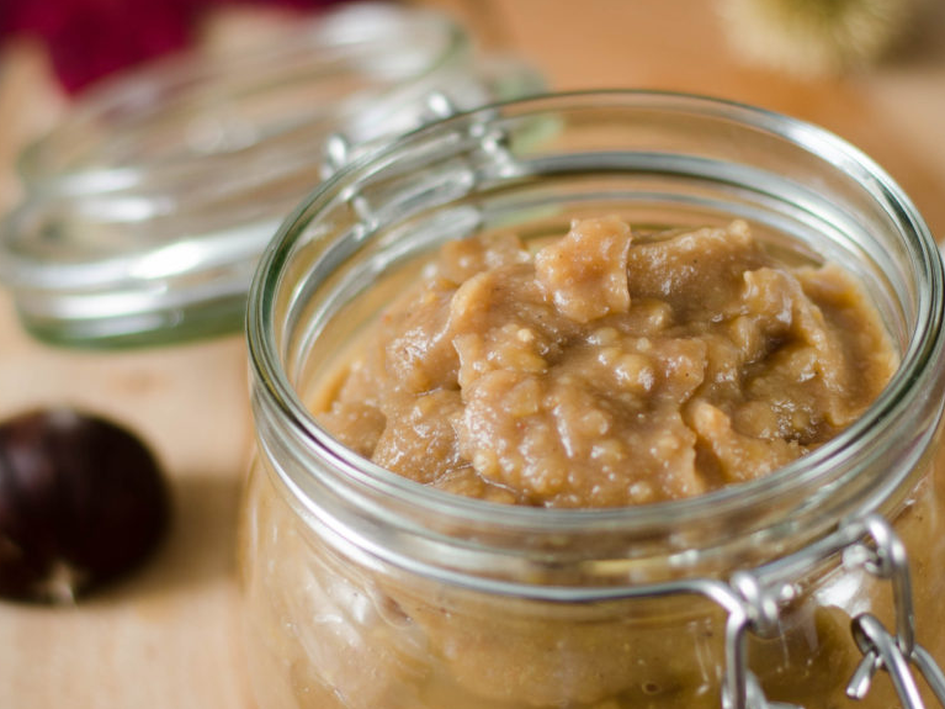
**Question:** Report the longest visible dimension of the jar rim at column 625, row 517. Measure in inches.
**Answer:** 3.3 inches

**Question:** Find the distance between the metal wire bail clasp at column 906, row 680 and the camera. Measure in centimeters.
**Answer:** 30.1 centimeters

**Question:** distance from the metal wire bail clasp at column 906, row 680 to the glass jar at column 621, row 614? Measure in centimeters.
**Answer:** 3.4 centimeters

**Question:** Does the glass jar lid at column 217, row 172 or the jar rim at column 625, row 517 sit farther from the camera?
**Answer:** the glass jar lid

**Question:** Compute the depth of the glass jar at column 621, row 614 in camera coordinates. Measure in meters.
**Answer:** 0.304 meters

